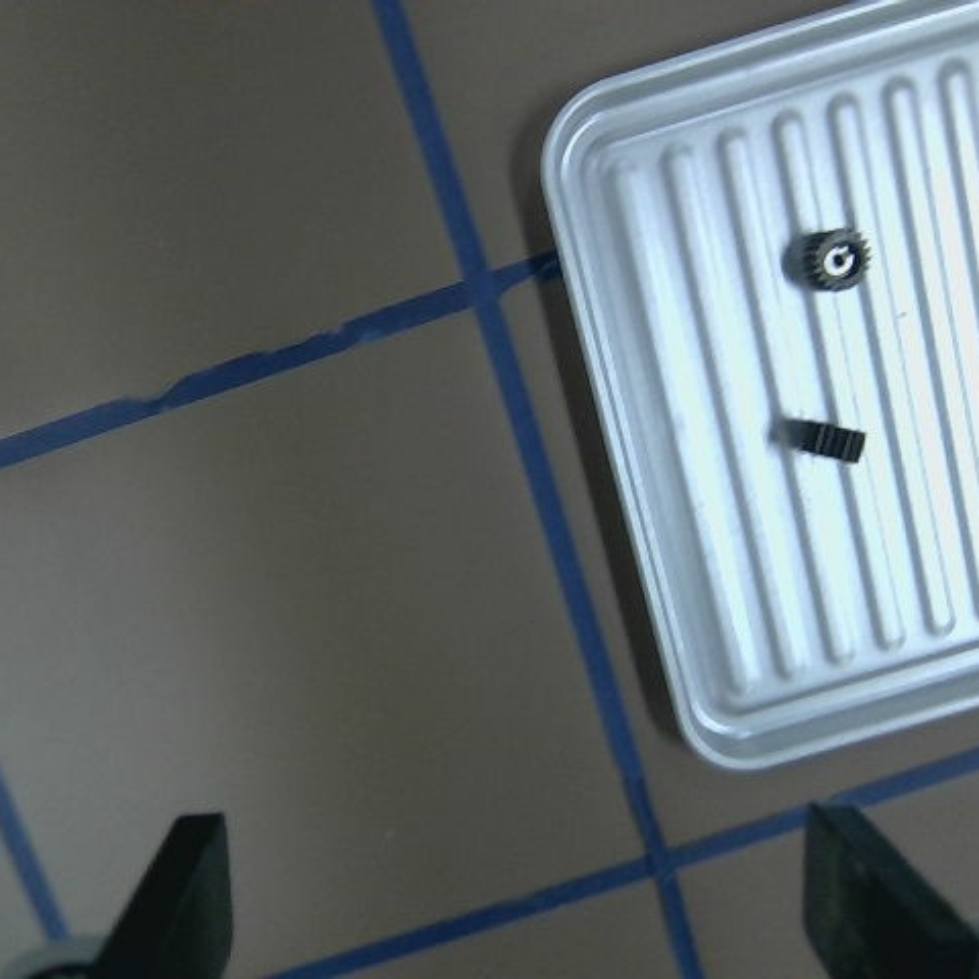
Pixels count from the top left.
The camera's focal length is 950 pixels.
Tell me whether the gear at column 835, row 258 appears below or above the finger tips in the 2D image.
Above.

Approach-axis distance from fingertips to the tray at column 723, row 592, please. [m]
0.210m.

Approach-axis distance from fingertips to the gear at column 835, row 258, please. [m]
0.198m.

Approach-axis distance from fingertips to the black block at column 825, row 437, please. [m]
0.200m.

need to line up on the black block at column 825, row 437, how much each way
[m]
Right 0.130m / up 0.055m.

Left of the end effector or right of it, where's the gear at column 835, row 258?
Right.

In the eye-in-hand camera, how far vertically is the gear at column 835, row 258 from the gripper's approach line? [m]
Up 0.120m.

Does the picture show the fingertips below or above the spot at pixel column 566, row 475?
Below.

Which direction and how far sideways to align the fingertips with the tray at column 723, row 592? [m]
Right 0.097m.

